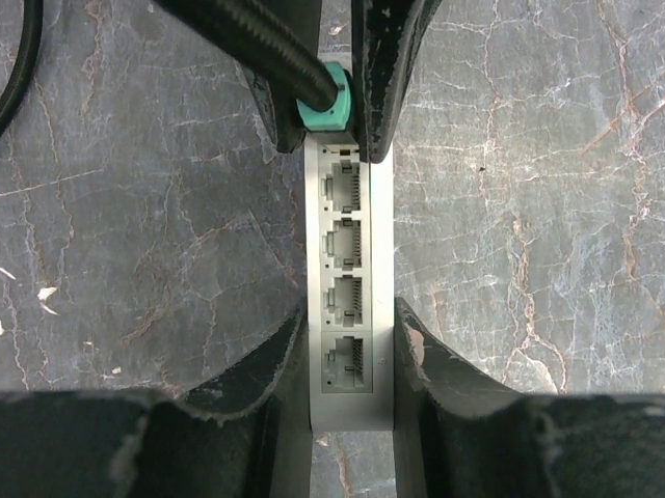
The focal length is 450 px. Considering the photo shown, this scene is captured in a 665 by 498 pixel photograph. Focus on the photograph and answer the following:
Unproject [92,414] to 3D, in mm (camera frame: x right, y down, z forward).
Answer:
(-18, 12, 34)

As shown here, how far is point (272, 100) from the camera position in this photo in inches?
3.43

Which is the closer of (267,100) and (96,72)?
(267,100)

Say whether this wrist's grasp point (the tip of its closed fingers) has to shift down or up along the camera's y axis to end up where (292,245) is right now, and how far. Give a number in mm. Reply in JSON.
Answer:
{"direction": "up", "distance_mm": 21}

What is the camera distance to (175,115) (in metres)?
0.185

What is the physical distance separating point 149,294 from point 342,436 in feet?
0.324

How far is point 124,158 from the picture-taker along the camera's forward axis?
18.6cm

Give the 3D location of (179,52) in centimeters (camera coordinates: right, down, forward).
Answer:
(-6.2, -7.9, 18.5)

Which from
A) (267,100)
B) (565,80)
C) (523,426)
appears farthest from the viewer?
(565,80)

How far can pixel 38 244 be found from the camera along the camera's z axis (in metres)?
0.188

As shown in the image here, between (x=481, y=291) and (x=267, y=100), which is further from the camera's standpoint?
(x=481, y=291)

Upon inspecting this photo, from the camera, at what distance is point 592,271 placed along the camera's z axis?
7.12 inches

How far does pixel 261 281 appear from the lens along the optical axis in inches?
7.31

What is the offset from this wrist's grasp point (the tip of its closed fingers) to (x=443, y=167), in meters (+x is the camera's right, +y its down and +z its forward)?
(0.038, -0.052, 0.033)

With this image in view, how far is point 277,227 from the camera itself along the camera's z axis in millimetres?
185

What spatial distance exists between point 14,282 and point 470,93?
0.661 feet

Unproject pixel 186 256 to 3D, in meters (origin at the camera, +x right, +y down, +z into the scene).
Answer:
(-0.059, 0.003, 0.186)

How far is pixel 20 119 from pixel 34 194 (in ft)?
0.100

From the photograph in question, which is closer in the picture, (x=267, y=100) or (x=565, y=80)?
(x=267, y=100)

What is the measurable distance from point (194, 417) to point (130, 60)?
184 millimetres

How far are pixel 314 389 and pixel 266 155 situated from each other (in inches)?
4.06

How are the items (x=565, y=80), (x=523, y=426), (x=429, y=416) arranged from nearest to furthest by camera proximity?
(x=523, y=426)
(x=429, y=416)
(x=565, y=80)

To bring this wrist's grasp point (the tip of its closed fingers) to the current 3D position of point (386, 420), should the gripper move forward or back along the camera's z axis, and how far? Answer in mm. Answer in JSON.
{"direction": "back", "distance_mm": 31}

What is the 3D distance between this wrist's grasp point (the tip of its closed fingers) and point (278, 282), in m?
0.047

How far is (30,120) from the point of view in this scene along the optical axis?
18.7 cm

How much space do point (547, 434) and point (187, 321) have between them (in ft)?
0.568

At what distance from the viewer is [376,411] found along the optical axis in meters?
0.117
